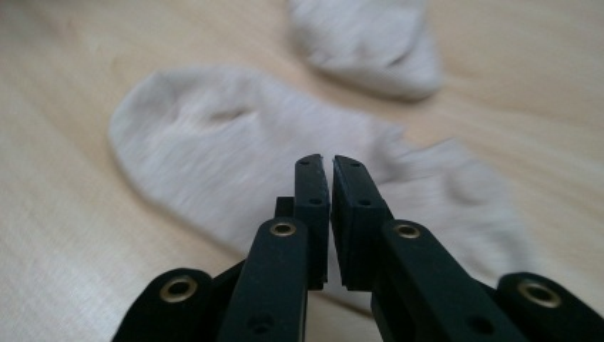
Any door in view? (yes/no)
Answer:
No
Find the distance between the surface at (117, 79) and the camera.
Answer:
Approximately 15.8 cm
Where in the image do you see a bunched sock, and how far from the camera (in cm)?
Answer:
(363, 43), 16.3 cm
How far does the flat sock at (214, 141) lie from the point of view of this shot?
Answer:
Approximately 14.0 cm
